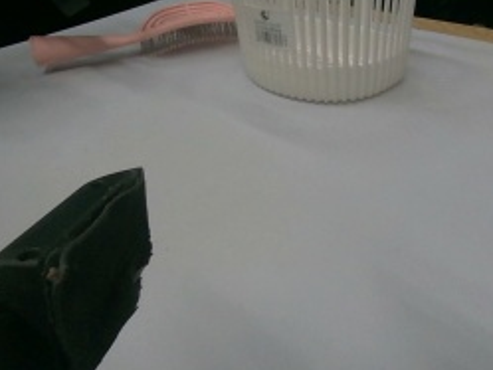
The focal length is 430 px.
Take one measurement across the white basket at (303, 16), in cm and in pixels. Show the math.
Actual size: about 13.7 cm
Opposite edges: (236, 16), (412, 16)
Size in the image = 412 - 236 = 176 px
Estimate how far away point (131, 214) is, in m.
0.08
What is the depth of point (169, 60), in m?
0.45
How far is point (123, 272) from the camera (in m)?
0.08
